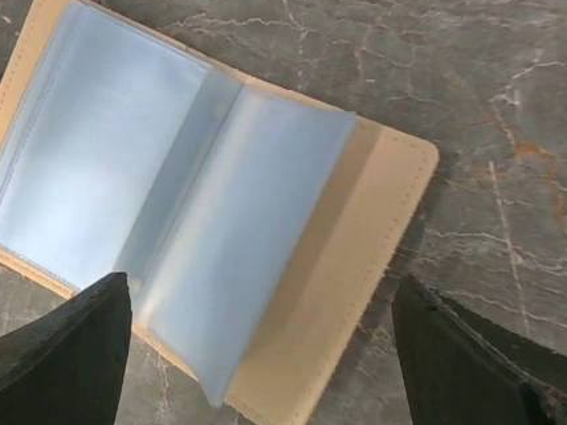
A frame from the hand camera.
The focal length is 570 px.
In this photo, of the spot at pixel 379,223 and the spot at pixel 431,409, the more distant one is the spot at pixel 379,223.
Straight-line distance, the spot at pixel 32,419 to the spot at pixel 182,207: 12.3 cm.
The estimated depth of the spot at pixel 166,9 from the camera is 21.6 cm.
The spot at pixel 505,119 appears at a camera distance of 20.7 cm.
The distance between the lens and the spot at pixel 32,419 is 8.5 cm.
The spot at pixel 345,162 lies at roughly 18.7 cm from the camera.
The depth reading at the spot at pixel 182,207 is 20.4 cm.
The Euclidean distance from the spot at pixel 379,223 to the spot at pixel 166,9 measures 11.5 cm.
